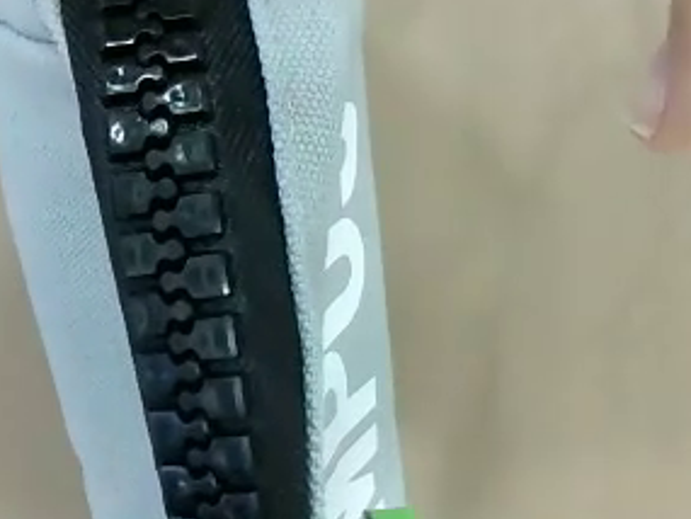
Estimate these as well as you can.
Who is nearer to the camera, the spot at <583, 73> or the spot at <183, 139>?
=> the spot at <183, 139>
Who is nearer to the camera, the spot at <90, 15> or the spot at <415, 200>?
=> the spot at <90, 15>
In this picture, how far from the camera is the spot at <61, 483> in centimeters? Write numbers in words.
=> twenty-one centimetres
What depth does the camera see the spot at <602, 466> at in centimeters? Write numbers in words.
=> twenty-three centimetres
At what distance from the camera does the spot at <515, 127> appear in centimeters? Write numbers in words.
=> twenty-one centimetres
